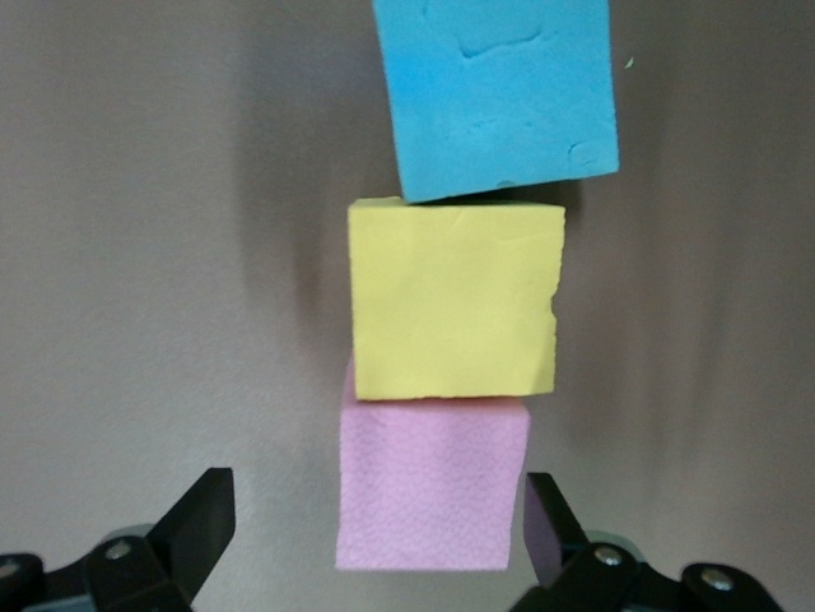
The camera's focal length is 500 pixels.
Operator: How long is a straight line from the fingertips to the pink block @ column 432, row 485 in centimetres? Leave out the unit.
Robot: 1.8
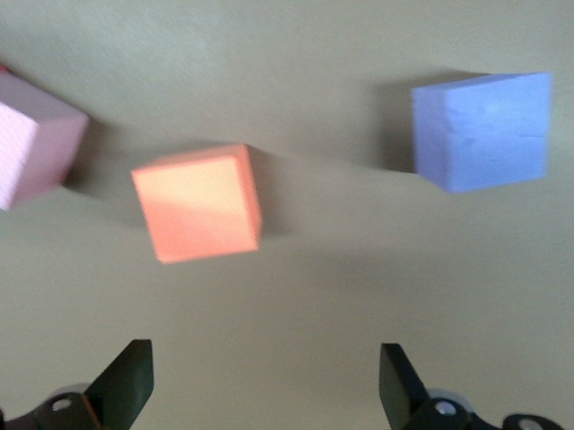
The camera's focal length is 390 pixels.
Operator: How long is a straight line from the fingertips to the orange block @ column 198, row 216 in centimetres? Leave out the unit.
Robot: 10.6
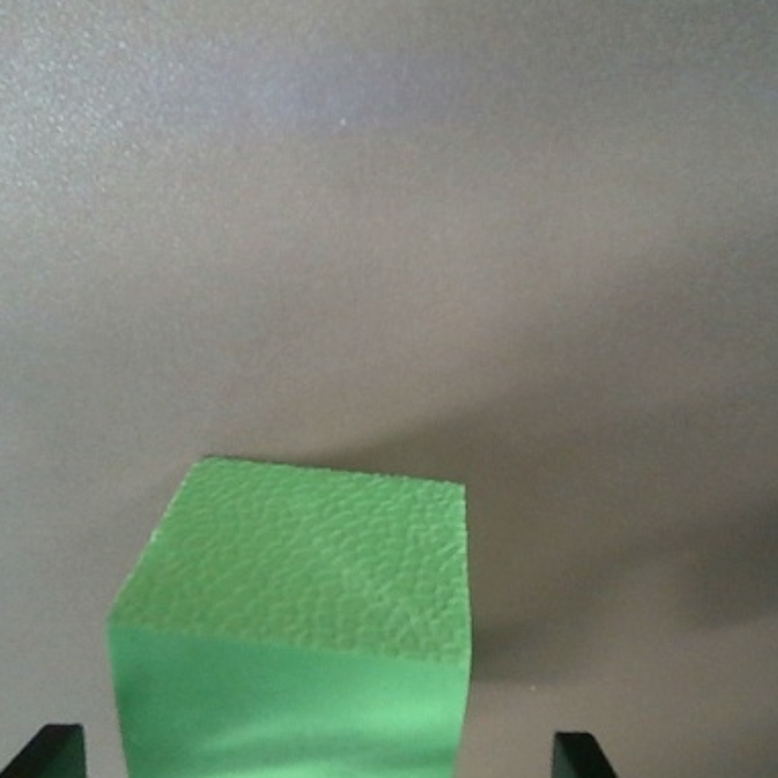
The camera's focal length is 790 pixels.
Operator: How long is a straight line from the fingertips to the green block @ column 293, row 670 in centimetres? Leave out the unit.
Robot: 4.2
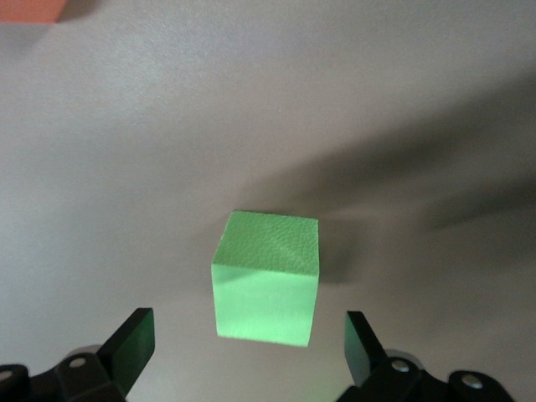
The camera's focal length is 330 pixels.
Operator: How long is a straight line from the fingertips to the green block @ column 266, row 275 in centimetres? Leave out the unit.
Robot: 3.0
